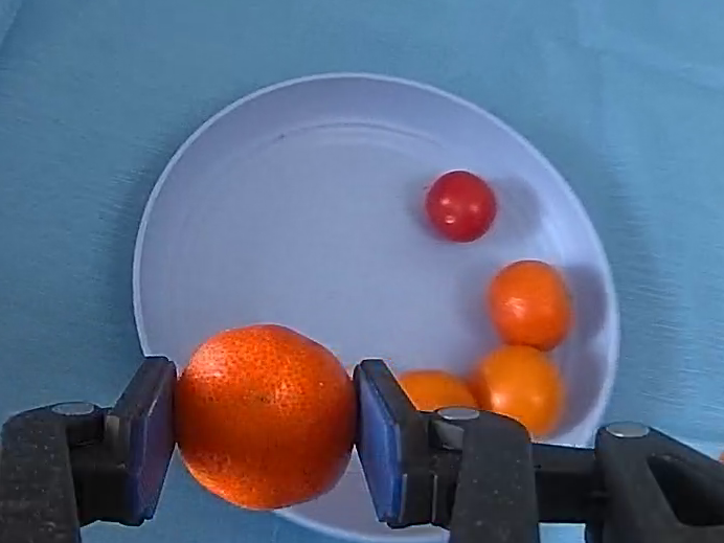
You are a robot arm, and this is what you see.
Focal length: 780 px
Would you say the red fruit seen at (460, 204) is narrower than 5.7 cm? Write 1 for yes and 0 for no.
1
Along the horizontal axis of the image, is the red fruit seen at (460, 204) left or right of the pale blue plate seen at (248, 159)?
Right
